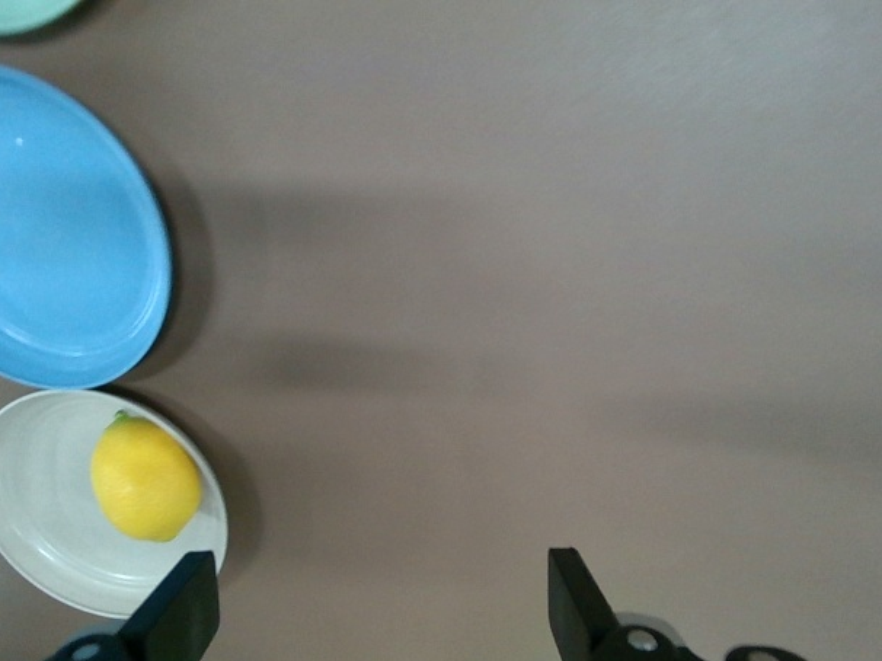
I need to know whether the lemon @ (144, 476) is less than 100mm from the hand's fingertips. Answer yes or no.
no
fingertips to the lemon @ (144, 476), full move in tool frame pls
Move 16.6cm to the left, 4.3cm down and 19.5cm forward.
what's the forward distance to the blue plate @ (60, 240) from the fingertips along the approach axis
21.2cm more.
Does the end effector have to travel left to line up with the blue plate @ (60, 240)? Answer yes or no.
yes
